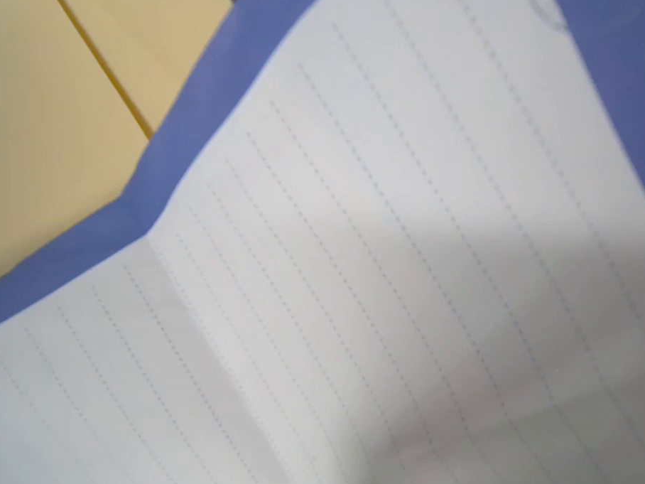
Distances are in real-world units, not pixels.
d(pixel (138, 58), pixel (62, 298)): 71 mm
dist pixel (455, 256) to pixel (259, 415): 67 mm
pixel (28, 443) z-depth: 144 mm
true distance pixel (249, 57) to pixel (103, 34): 90 mm
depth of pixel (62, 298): 131 mm
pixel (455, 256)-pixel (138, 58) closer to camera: Pixel (455, 256)
